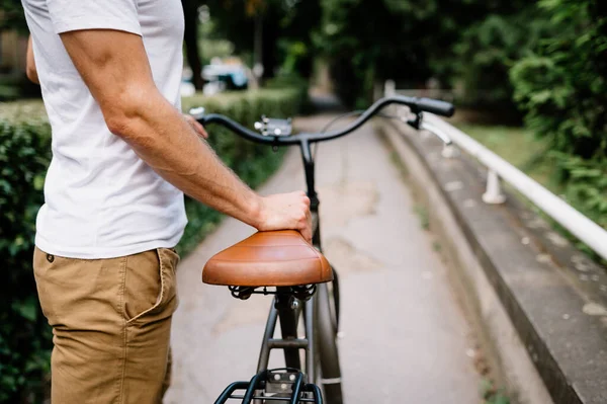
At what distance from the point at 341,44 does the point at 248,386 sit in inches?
816

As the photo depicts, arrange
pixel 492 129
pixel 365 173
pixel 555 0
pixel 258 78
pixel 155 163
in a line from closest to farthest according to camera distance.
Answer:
pixel 155 163
pixel 555 0
pixel 365 173
pixel 492 129
pixel 258 78

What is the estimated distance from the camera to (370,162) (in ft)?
34.9

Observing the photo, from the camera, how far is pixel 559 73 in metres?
4.72

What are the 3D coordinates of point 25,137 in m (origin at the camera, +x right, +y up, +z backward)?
(-1.46, 0.34, -2.81)

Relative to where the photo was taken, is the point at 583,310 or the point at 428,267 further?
the point at 428,267

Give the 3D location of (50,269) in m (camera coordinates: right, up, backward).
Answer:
(-0.68, -0.18, -1.43)

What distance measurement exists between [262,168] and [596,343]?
8112mm

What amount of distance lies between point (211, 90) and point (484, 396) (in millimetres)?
31988

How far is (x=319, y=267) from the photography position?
4.51 ft

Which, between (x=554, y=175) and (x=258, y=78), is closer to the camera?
(x=554, y=175)

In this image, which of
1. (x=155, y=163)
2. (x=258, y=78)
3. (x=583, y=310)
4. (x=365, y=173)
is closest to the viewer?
(x=155, y=163)

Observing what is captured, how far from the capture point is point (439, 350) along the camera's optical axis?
3.56 m

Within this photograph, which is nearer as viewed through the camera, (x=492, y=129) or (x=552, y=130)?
(x=552, y=130)

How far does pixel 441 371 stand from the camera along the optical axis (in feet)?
10.9

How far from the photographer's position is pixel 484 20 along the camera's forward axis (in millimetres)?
14508

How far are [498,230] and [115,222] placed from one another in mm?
3196

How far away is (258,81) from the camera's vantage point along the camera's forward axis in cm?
2592

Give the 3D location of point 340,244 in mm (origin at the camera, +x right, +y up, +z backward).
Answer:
(391, -449, -5633)

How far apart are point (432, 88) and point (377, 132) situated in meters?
6.94

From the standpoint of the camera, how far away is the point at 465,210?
14.9 feet

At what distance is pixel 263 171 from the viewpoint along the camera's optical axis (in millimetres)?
9922

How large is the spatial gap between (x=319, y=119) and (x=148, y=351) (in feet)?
71.7
